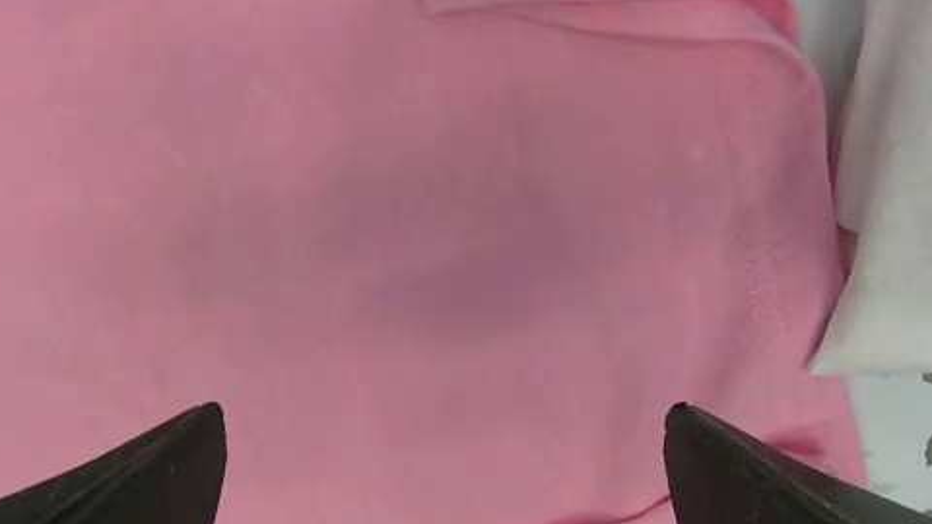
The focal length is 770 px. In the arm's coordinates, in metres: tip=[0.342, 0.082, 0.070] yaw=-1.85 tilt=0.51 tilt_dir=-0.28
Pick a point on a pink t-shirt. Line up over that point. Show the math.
Pink t-shirt: pixel (420, 162)
Where the gripper would land: (446, 318)
Offset right in the picture ≈ -0.006 m
Offset up in the picture ≈ 0.042 m
Picture right, in the arm's axes = (cos(yaw), sin(yaw)) = (cos(-1.85), sin(-1.85)) = (-0.276, -0.961)
Picture up, in the arm's axes = (-sin(yaw), cos(yaw)) = (0.961, -0.276)
Move = offset right · picture right + offset up · picture up = -0.006 · (-0.276, -0.961) + 0.042 · (0.961, -0.276) = (0.042, -0.006) m
New position = tip + move = (0.342, 0.082) + (0.042, -0.006) = (0.384, 0.076) m
Length of the move = √(0.042² + (-0.006)²) = 0.042 m
Lined up before moving (within 0.02 m)? 0.042 ≥ 0.02, so no
